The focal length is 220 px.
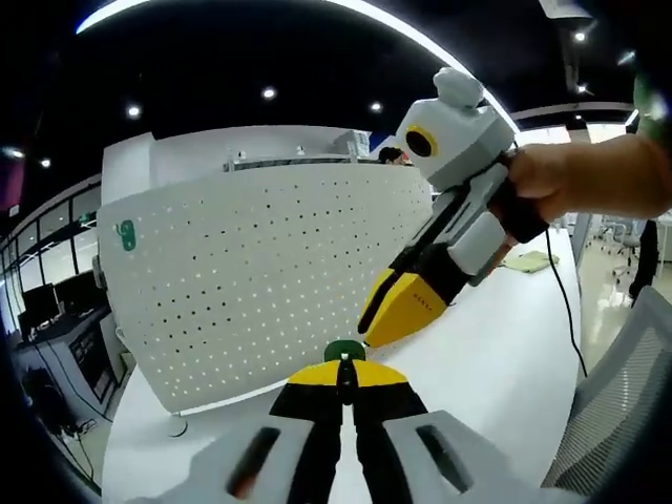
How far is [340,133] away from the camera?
10.545 ft

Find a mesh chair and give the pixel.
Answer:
[620, 410]

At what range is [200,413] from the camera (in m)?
0.255

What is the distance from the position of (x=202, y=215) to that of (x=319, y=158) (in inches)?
93.88

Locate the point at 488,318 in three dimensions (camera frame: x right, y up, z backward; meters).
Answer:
(0.339, -0.143, -0.416)

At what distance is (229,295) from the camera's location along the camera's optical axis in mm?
299

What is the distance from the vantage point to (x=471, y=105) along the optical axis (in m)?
0.105

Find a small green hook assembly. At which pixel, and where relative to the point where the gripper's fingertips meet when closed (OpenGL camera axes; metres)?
(344, 350), offset (0.004, -0.005, 0.001)

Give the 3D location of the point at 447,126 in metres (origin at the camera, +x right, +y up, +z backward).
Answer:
(0.067, 0.082, -0.111)

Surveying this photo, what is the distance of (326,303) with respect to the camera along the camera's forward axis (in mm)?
389

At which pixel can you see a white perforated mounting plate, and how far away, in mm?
(263,278), 327 mm

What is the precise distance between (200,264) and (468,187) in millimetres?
332

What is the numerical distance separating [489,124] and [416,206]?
0.421m

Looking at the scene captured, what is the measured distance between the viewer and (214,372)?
0.925ft

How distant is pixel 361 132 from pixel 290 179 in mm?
3013

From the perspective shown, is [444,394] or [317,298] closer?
[444,394]

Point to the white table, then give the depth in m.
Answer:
[494, 357], 0.290 m

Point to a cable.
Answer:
(567, 305)

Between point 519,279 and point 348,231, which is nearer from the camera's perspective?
point 348,231

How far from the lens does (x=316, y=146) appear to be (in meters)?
2.992

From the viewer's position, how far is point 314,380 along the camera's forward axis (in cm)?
8.2

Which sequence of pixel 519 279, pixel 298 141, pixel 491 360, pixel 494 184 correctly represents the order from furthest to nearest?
1. pixel 298 141
2. pixel 519 279
3. pixel 491 360
4. pixel 494 184
